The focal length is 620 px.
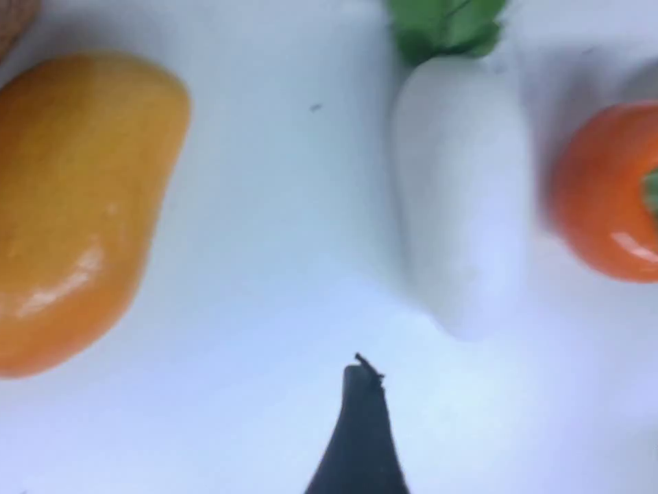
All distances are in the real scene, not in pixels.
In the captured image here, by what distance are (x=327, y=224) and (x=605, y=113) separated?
0.147 metres

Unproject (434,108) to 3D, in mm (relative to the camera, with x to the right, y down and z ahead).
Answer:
(41, -54, 247)

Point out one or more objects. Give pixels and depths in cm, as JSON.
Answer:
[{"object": "radish", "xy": [465, 192], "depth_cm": 24.5}, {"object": "mango", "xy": [45, 212], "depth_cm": 17.9}, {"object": "persimmon", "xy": [621, 186], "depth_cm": 27.9}]

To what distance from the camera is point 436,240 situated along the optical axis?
0.254m

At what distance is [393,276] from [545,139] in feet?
0.385

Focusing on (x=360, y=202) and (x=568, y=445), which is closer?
(x=360, y=202)

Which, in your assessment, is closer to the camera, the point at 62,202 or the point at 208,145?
the point at 62,202

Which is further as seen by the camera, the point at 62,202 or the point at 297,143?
the point at 297,143

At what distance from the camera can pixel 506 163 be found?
24.4 centimetres

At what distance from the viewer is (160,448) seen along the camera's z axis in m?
0.258

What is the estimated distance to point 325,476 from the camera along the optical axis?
0.080m

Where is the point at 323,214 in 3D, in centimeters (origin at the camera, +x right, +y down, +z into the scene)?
(-0.3, -1.5, 27.6)

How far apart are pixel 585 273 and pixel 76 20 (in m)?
0.286

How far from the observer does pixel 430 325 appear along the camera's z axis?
312mm

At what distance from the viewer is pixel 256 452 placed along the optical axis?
0.279 metres

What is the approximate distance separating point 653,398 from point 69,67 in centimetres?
37.8

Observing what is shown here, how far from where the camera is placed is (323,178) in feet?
0.901

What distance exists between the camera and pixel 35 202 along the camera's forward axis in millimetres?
178
